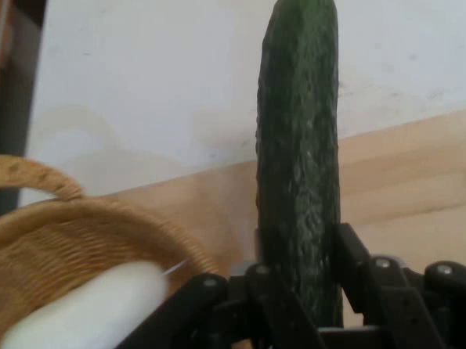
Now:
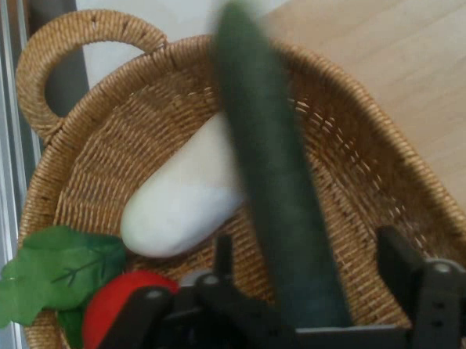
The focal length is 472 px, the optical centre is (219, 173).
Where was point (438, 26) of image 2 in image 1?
hidden
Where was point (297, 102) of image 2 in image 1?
hidden
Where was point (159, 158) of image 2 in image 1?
[60, 279]
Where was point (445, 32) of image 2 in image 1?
hidden
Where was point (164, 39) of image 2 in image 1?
[80, 192]
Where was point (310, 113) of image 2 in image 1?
hidden
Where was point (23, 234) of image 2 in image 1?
out of view
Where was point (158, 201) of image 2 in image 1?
[30, 344]
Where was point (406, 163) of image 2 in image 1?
out of view
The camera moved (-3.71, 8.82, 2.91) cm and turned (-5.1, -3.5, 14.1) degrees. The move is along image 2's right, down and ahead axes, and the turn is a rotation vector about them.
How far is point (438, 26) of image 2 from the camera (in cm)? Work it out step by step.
In image 1: hidden, so can't triangulate
Depth by eye ≈ 31.4 cm
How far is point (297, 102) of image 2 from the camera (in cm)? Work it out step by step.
In image 1: hidden, so can't triangulate
Depth by eye ≈ 31.1 cm
